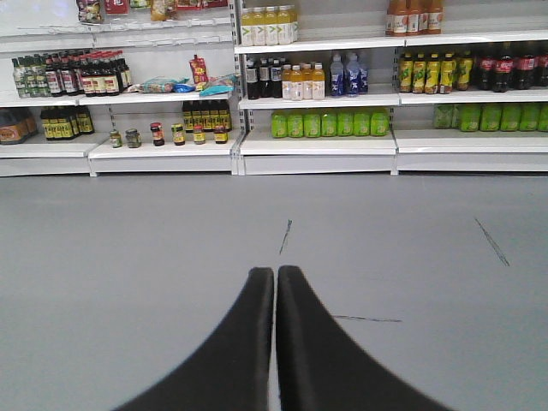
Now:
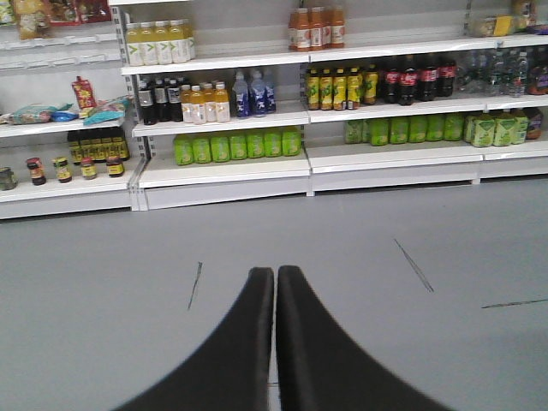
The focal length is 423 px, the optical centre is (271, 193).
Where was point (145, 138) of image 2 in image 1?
[246, 112]
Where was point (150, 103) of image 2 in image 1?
[255, 80]
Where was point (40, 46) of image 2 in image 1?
[167, 27]
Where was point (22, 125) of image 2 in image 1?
[149, 94]
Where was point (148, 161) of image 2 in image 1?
[247, 133]
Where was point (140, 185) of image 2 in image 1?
[241, 152]
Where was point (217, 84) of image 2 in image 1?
[316, 64]
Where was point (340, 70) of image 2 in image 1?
[434, 55]
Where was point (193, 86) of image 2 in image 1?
[294, 65]
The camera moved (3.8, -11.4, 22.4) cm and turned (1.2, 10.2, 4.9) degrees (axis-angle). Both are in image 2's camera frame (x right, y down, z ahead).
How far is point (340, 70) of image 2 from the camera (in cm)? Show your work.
Same point in image 1: (434, 55)
Lens distortion: small
Without the rotation = (434, 55) rotated by (-1.2, -10.2, -4.9) degrees = (340, 61)
Parallax in y = 61 - 70 = -9 px, too small to triangulate
Depth ≈ 219.0 cm
